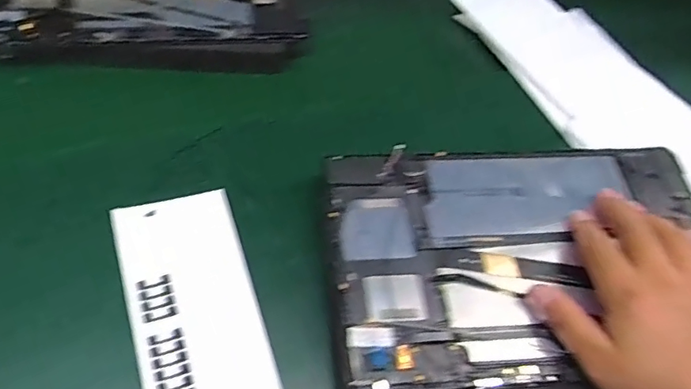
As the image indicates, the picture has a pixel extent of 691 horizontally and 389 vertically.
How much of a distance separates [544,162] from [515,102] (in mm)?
76

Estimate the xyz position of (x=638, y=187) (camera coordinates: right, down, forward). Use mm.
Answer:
(191, -3, 366)

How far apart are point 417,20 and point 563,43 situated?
12.7cm

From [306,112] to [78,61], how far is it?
0.169 meters

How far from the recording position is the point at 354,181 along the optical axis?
33.1cm

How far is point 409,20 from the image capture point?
19.41 inches

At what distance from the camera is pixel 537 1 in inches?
18.97

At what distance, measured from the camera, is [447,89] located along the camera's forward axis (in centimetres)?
42.0

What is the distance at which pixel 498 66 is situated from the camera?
1.474 ft

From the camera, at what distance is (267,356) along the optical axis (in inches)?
11.30

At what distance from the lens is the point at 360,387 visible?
0.263 metres

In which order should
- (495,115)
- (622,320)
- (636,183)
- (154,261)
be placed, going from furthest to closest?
(495,115)
(636,183)
(154,261)
(622,320)

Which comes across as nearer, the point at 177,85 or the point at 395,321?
the point at 395,321

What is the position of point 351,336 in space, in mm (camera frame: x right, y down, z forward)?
(3, 77, 276)

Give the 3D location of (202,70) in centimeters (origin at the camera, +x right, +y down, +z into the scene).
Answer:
(-11.0, -9.4, 39.3)

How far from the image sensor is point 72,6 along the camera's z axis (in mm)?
387

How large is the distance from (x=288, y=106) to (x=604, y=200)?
0.223 metres

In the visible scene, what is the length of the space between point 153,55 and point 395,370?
0.915ft

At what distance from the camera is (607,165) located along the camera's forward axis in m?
0.370

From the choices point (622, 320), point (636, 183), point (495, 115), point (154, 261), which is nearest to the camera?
point (622, 320)

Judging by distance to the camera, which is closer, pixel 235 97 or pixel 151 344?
pixel 151 344

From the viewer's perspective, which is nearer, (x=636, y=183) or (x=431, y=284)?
(x=431, y=284)

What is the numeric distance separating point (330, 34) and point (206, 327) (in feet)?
0.939
